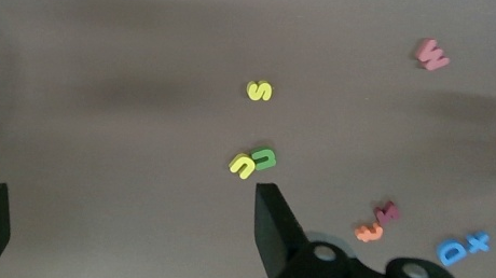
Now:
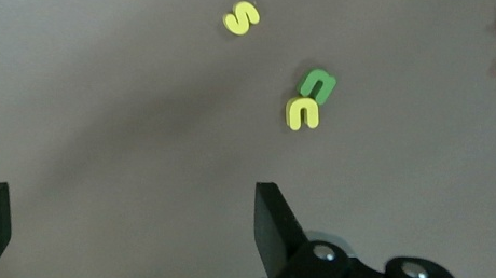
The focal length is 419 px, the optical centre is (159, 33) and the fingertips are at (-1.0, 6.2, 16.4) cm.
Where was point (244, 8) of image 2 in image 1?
[266, 87]
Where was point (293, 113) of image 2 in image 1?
[237, 162]
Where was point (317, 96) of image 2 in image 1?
[258, 164]
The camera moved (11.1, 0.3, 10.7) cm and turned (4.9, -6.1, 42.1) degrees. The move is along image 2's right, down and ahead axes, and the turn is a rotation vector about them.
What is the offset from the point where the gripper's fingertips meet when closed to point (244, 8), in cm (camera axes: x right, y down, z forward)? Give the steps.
Same point in image 1: (266, 87)
Lens distortion: small
Corrected for the turn = (266, 87) rotated by (-4.9, 6.1, -42.1) degrees = (334, 17)
Shift in x = 334 − 244 = 90 px
Pixels from centre = 334 − 159 = 175 px
Depth = (focal length × move right − pixels from centre × move ahead) ÷ shift = (419 × 11.1 − 175 × 10.7) ÷ 90 = (4650.9 − 1872.5) ÷ 90 = 2778.4 ÷ 90 = 30.9 cm
Right of the camera = (x − centre x) × depth ÷ focal length = (244 − 159) × 30.9 ÷ 419 = 6.3 cm
Down from the camera = (y − centre y) × depth ÷ focal length = (8 − 33) × 30.9 ÷ 419 = -1.8 cm
Offset = (right, down, depth) − fingertips = (6.3, -1.8, 30.9) − (-1.0, 6.2, 16.4) = (7.3, -8.0, 14.5) cm
Between the fingers? no
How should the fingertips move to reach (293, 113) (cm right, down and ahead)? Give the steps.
Same point in image 1: (237, 162)
Lens distortion: small
Corrected for the turn = (237, 162) rotated by (-4.9, 6.1, -42.1) degrees = (367, 96)
Shift in x = 367 − 293 = 74 px
Pixels from centre = 367 − 159 = 208 px
Depth = (focal length × move right − pixels from centre × move ahead) ÷ shift = (419 × 11.1 − 208 × 10.7) ÷ 74 = (4650.9 − 2225.6) ÷ 74 = 2425.3 ÷ 74 = 32.8 cm
Right of the camera = (x − centre x) × depth ÷ focal length = (293 − 159) × 32.8 ÷ 419 = 10.5 cm
Down from the camera = (y − centre y) × depth ÷ focal length = (113 − 33) × 32.8 ÷ 419 = 6.3 cm
Offset = (right, down, depth) − fingertips = (10.5, 6.3, 32.8) − (-1.0, 6.2, 16.4) = (11.5, 0.1, 16.4) cm
Between the fingers? no
